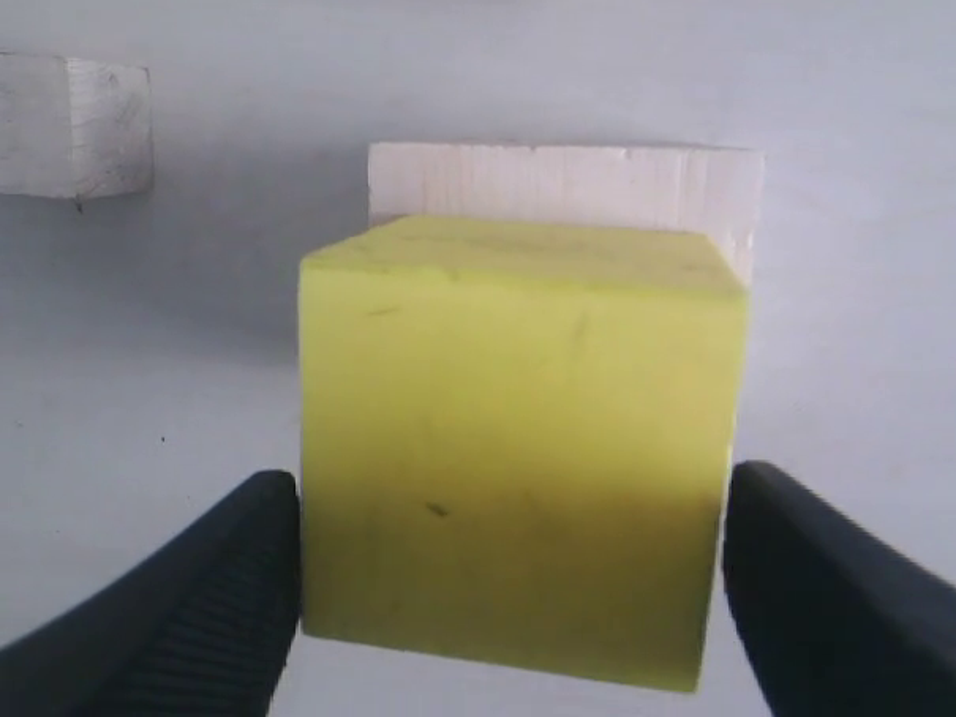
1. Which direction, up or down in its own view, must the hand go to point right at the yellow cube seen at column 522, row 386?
Up.
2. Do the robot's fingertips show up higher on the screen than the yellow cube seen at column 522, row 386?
No.
